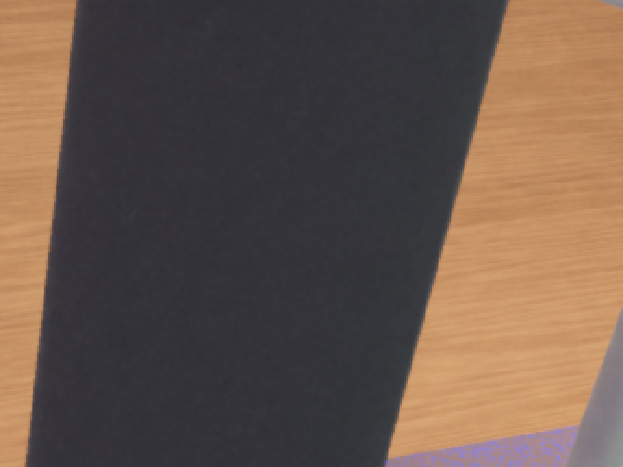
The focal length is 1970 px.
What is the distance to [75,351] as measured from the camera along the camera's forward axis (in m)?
0.366

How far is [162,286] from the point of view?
0.343m

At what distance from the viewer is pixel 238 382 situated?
351 millimetres

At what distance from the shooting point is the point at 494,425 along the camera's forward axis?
6.788 feet

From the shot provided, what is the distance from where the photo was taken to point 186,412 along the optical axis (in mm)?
355

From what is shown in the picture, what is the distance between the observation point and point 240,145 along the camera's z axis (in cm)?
32.1
